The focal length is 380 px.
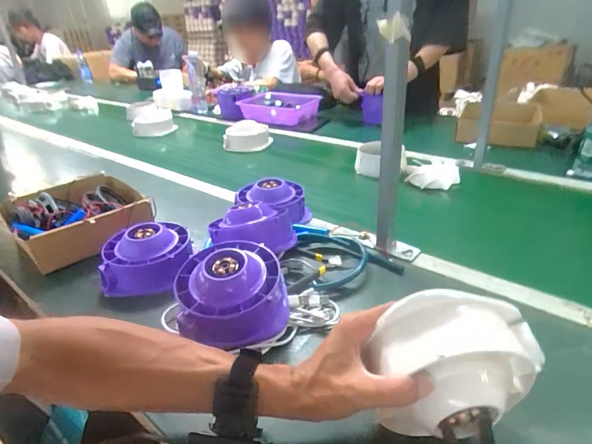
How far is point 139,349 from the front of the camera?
12.85 inches

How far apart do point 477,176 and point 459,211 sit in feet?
0.326

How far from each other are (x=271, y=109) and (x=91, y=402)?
1234mm

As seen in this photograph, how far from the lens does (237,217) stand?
0.615 m

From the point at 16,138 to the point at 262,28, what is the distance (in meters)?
1.245

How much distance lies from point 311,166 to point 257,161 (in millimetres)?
172

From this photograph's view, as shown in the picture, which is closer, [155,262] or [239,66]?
[155,262]

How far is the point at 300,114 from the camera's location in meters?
1.460

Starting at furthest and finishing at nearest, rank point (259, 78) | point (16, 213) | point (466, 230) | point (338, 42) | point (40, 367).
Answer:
point (259, 78) > point (338, 42) > point (466, 230) > point (16, 213) > point (40, 367)

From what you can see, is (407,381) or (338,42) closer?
(407,381)

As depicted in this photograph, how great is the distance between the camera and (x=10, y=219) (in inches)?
27.09

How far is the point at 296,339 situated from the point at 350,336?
171 mm

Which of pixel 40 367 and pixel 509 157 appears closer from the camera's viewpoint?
pixel 40 367

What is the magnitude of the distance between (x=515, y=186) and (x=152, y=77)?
2179 millimetres

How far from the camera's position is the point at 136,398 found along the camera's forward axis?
1.054 feet

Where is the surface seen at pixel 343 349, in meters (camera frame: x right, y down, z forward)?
(0.039, 0.104, 0.309)

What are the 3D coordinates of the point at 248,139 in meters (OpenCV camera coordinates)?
(-0.151, -0.260, 1.204)

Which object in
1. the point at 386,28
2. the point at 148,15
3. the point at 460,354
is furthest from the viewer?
the point at 148,15

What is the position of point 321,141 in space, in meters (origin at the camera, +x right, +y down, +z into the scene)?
(0.080, -0.252, 1.198)

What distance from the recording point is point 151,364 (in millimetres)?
320

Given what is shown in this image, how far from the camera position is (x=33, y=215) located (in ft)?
2.304

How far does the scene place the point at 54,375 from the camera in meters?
0.307

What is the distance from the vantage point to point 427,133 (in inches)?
49.01
